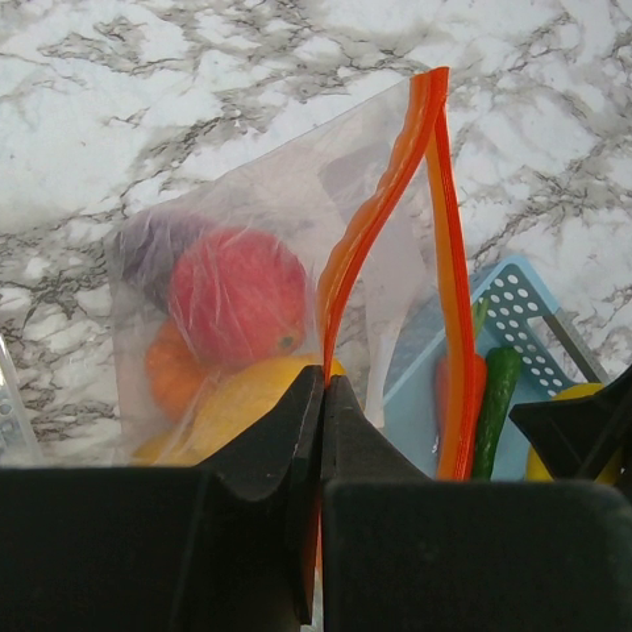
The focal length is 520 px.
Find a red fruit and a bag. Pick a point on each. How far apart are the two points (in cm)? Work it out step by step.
Red fruit: at (237, 296), depth ≈ 27.3 cm
Bag: at (254, 242), depth ≈ 28.2 cm
Offset in the image plane ≈ 3.1 cm
Depth offset = 28.2 - 27.3 = 0.9 cm
Distance = sqrt(offset in the image plane^2 + depth offset^2) = sqrt(3.1^2 + 0.9^2) = 3.2 cm
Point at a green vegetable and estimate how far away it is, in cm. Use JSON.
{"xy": [503, 361], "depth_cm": 45.9}
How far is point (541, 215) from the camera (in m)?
0.531
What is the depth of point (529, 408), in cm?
36.5
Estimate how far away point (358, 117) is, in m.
0.440
